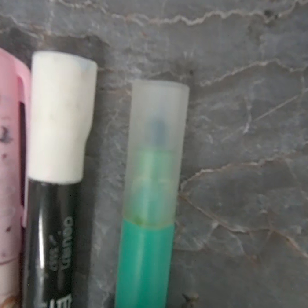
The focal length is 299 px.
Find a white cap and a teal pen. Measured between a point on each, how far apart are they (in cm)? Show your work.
White cap: at (62, 117), depth ≈ 7.7 cm
Teal pen: at (142, 268), depth ≈ 8.1 cm
Difference across the image ≈ 4.3 cm
Depth difference = 8.1 − 7.7 = 0.4 cm
Total distance = √(difference across the image² + depth difference²) = √(4.3² + 0.4²) = 4.3 cm
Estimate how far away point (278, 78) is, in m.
0.084
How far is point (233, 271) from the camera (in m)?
0.093
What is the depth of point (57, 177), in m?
0.079
